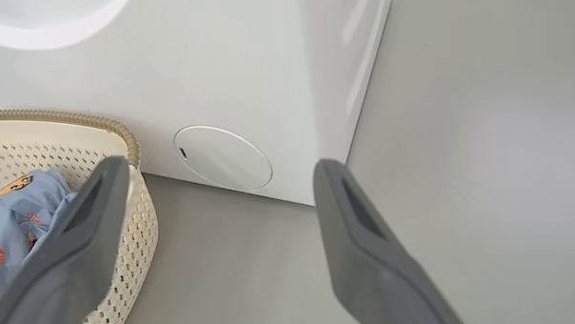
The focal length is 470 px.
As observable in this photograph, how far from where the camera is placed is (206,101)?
40.6cm

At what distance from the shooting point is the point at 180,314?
1.542 ft

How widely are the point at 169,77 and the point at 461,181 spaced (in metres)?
0.315

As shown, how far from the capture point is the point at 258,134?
16.67 inches

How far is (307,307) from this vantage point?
1.512 feet

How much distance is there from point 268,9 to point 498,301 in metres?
0.315

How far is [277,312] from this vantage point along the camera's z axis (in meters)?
0.462

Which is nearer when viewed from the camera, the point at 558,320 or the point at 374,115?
the point at 558,320

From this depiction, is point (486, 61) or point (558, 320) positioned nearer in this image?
point (558, 320)

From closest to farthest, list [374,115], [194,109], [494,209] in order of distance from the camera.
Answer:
[194,109] < [494,209] < [374,115]

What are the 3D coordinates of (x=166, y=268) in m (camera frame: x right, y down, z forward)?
(-0.127, 0.110, 0.501)

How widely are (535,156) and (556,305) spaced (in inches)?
6.15

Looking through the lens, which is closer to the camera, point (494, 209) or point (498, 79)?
point (494, 209)

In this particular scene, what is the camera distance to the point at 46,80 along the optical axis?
455 millimetres

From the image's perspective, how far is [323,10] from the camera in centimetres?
33.6

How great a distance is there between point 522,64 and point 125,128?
479 mm

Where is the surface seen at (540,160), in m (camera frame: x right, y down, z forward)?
(0.251, -0.004, 0.529)

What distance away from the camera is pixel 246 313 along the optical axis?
46.4cm

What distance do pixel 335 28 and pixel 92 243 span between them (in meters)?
0.342

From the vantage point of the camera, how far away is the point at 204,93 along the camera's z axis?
0.400 metres

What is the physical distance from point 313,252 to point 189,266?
0.126 meters

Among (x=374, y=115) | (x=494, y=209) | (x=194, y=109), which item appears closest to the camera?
(x=194, y=109)

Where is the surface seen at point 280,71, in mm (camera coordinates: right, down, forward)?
(-5, -67, 352)
